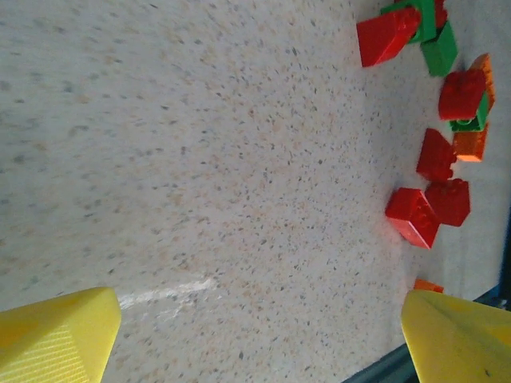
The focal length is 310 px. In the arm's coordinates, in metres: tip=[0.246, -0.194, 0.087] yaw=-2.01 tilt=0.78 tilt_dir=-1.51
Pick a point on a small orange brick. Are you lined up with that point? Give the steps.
Small orange brick: at (469, 144)
Where the gripper would land if lowered straight down: (158, 247)
Offset right in the image: about 0.357 m
Offset up in the image: about 0.055 m
Image right, in the arm's axes = (cos(yaw), sin(yaw)) = (cos(-2.01), sin(-2.01)) = (-0.425, -0.905)
Image up, in the arm's axes = (-sin(yaw), cos(yaw)) = (0.905, -0.425)
Move = offset right * image right + offset up * image up = 0.357 * (-0.425, -0.905) + 0.055 * (0.905, -0.425) = (-0.102, -0.346) m
New position = tip + move = (0.246, -0.194) + (-0.102, -0.346) = (0.144, -0.540) m
Distance to move = sqrt((-0.102)^2 + (-0.346)^2) = 0.361 m
Lined up (within 0.02 m)? 0.361 >= 0.02, so no
